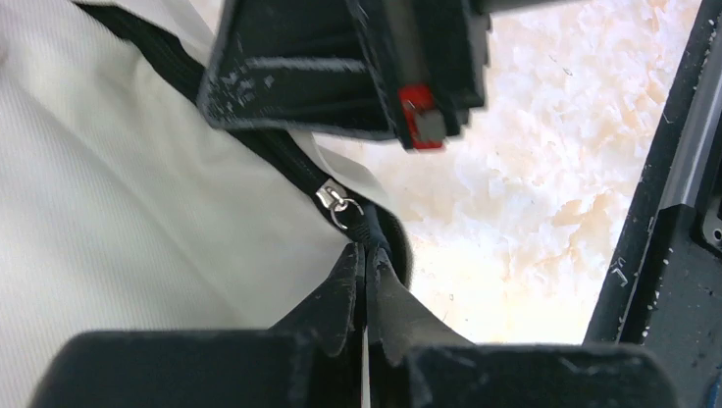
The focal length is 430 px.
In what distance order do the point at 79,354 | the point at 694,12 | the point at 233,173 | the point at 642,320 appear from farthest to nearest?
the point at 694,12 > the point at 642,320 > the point at 233,173 > the point at 79,354

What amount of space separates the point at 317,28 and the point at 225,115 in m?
0.050

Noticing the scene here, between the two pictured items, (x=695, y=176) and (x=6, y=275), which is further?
(x=695, y=176)

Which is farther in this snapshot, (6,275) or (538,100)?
(538,100)

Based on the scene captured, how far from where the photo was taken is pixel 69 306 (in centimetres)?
12.6

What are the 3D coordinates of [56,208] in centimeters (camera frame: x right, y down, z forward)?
(-9.2, 0.1, 12.8)

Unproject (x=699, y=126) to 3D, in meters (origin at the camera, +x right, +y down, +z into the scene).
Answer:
(0.271, -0.062, 0.332)

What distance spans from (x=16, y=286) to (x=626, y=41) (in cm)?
40.0

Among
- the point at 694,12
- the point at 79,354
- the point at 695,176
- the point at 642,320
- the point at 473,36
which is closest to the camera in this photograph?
the point at 79,354

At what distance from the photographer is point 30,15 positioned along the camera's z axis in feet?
0.445

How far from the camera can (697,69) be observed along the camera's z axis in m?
0.346

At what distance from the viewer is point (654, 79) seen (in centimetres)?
32.8

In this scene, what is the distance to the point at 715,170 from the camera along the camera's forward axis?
31.4 cm

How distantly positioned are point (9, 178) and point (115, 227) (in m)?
0.031

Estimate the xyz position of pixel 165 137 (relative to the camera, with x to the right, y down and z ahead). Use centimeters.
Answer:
(-7.2, -2.4, 15.6)

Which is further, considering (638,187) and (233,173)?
(638,187)

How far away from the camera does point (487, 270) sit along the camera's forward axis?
25.9 centimetres

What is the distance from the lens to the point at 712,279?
299mm

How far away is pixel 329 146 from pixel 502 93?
5.08 inches

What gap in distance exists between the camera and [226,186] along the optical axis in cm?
15.8

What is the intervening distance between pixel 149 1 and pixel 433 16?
0.126 m

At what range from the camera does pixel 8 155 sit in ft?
0.405
